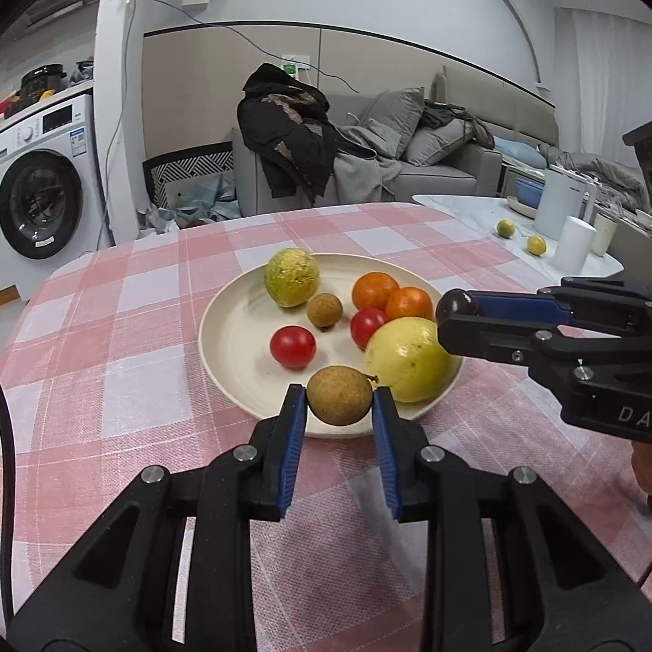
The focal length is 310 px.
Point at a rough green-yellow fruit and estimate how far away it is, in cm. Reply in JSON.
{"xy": [292, 270], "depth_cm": 28.5}
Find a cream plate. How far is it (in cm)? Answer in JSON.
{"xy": [242, 318], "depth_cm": 29.1}
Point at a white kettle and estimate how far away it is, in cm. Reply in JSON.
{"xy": [562, 195], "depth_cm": 80.6}
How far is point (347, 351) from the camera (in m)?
0.269
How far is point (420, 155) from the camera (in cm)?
168.3
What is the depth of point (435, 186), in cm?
159.2
